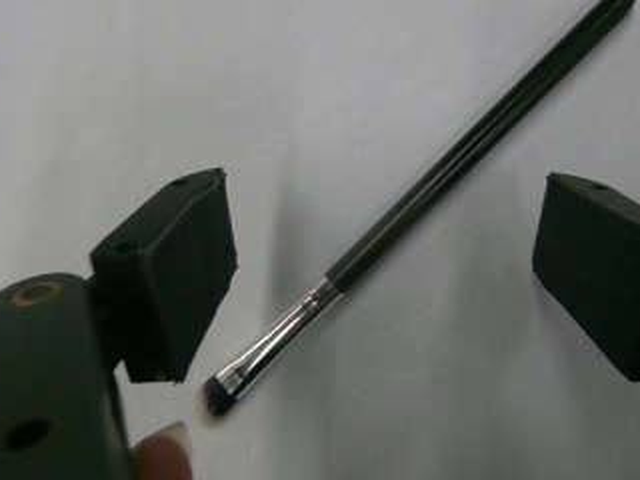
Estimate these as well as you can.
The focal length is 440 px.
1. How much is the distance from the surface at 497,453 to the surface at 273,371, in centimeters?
That's roughly 6.1cm.
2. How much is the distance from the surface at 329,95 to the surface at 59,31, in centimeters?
That's roughly 8.7cm.
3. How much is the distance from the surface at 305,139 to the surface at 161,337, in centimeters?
That's roughly 6.5cm.
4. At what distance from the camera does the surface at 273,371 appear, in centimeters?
Approximately 11.9cm.
